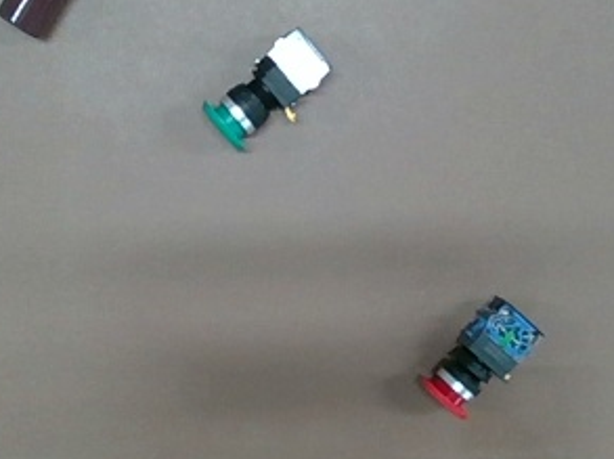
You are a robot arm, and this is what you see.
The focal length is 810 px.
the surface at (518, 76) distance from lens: 53cm
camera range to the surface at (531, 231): 54cm
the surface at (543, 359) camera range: 56cm
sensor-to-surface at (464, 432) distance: 56cm
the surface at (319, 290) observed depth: 54cm
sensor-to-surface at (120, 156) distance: 52cm
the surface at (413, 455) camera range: 56cm
